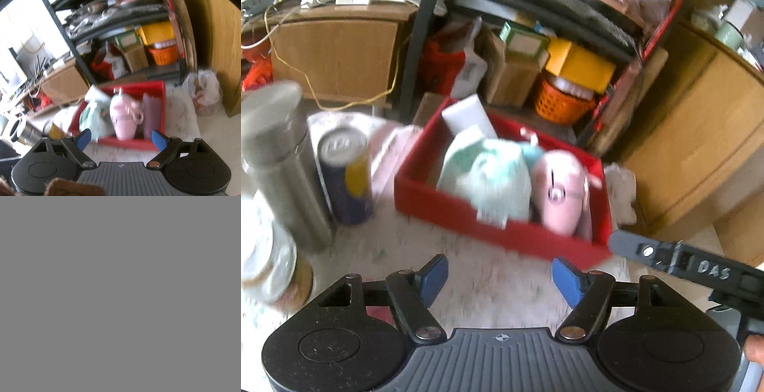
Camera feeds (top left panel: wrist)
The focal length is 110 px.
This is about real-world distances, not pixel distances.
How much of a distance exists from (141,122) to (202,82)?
0.453 metres

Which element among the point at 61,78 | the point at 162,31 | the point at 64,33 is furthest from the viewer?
the point at 61,78

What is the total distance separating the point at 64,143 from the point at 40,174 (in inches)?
1.51

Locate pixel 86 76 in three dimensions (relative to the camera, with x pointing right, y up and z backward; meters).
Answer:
(-0.226, 0.182, -0.692)

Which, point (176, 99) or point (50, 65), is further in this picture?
point (50, 65)

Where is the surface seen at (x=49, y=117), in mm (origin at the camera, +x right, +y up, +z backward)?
(-757, -136, -1012)

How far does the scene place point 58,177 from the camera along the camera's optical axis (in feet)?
0.131

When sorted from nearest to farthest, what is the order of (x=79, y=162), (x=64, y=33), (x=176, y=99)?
1. (x=79, y=162)
2. (x=176, y=99)
3. (x=64, y=33)

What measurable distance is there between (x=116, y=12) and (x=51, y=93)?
73.8 cm

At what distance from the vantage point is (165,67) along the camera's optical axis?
65.0cm

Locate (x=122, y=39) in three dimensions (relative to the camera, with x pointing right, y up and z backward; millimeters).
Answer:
(8, 388, -594)

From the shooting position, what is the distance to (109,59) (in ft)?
2.092

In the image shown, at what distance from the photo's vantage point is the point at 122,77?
73.5 centimetres

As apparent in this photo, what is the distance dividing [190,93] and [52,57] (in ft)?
3.927

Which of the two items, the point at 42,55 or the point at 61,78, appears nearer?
the point at 61,78

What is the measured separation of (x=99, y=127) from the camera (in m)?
0.259

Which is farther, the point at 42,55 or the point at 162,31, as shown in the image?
the point at 42,55

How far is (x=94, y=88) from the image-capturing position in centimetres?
37.8

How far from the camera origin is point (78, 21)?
415 millimetres

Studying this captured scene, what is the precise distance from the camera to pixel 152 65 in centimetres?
70.3

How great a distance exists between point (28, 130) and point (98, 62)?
1.820 ft

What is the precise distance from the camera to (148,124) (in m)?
0.244

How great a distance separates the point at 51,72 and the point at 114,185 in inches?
33.33
